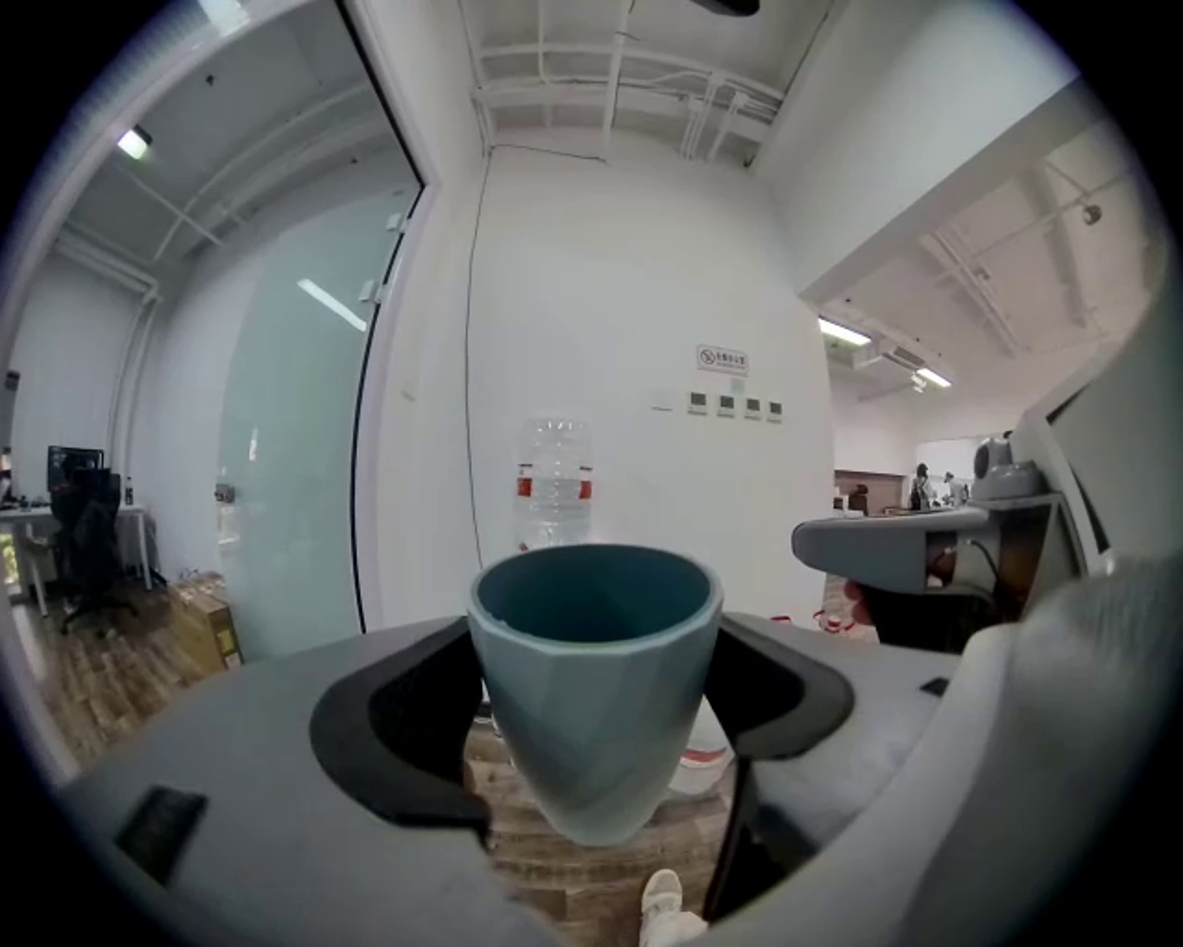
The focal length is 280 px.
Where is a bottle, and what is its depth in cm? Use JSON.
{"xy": [551, 502], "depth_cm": 83.2}
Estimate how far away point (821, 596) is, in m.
1.19
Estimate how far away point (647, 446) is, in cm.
112.2
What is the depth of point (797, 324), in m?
1.22
